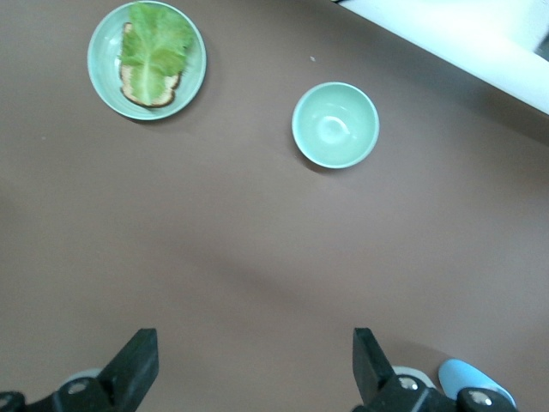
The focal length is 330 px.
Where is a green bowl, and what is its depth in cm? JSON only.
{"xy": [336, 119], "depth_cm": 55.8}
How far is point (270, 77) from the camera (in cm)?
57.5
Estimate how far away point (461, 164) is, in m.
0.57
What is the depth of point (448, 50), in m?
0.56
